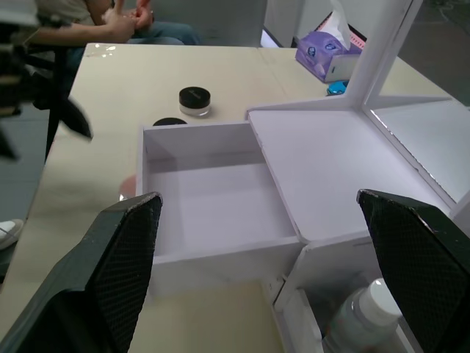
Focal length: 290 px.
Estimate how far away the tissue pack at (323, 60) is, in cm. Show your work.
Real size: about 8.8 cm
Edges: (317, 76), (334, 37)
Size in pixels = sqrt((334 - 317)^2 + (76 - 37)^2) = 43 px
Distance from the camera = focal length * real size / size in pixels = 290 * 8.8 / 43 = 59.3 cm
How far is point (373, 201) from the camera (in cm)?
9.5
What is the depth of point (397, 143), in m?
0.27
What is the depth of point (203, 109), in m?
0.48
